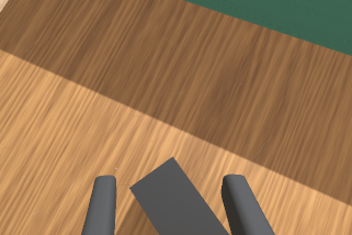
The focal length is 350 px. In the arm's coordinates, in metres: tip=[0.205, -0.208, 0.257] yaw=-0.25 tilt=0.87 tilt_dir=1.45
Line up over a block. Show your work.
Block: pixel (183, 221)
Going straight down, the gripper lands at: (184, 208)
Offset right in the picture ≈ -0.003 m
Offset up in the picture ≈ -0.010 m
Picture right, in the arm's axes = (cos(yaw), sin(yaw)) = (cos(-0.25), sin(-0.25)) = (0.969, -0.247)
Picture up, in the arm's axes = (-sin(yaw), cos(yaw)) = (0.247, 0.969)
Move = offset right × picture right + offset up × picture up = -0.003 × (0.969, -0.247) + (-0.010) × (0.247, 0.969) = (-0.005, -0.009) m
Goal = tip + move = (0.205, -0.208) + (-0.005, -0.009) = (0.200, -0.217) m
Length of the move = √((-0.005)² + (-0.009)²) = 0.010 m
Already lined up (within 0.02 m)? 0.010 < 0.02, so yes
